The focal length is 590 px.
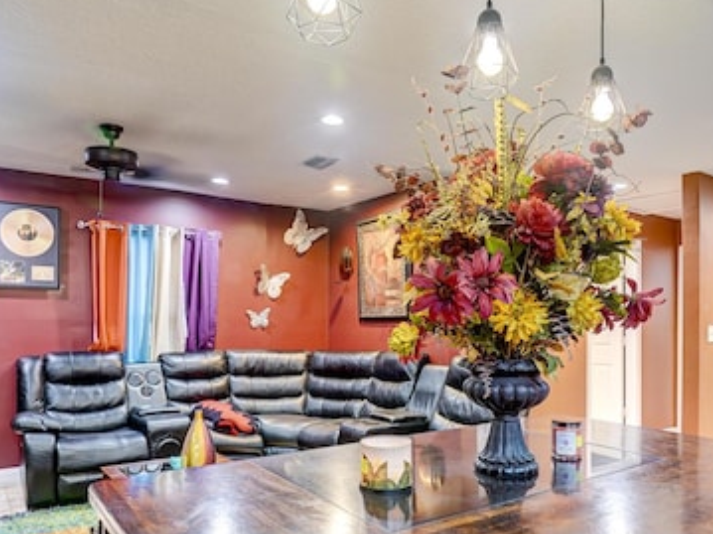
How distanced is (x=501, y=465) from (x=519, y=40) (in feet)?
5.98

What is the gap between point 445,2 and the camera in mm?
2218

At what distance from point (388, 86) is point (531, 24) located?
33.0 inches

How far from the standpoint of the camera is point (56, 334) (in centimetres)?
496

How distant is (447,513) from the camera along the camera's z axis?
44.3 inches

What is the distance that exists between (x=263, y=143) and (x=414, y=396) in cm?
217

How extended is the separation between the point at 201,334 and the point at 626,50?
4169mm

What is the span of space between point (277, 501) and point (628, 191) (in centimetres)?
467

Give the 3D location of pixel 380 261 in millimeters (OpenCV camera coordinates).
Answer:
(240, -42, 5589)

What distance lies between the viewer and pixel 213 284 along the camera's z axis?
18.2ft

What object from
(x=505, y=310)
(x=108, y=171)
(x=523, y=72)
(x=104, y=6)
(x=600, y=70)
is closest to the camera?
(x=505, y=310)

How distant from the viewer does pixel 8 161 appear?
466cm

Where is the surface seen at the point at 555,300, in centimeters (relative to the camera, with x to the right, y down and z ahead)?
(46, 8, 134)

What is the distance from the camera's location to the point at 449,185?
4.76 feet

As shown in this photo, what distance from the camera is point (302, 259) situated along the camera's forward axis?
6274mm

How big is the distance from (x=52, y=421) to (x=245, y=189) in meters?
2.45

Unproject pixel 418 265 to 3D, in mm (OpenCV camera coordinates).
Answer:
(155, -2, 1455)

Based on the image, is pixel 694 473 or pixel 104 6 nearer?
pixel 694 473

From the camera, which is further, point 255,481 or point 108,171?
point 108,171

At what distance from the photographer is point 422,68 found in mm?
2758

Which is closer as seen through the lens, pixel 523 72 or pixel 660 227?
pixel 523 72

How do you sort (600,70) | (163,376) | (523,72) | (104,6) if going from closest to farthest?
(600,70)
(104,6)
(523,72)
(163,376)

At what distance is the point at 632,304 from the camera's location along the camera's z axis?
142 cm
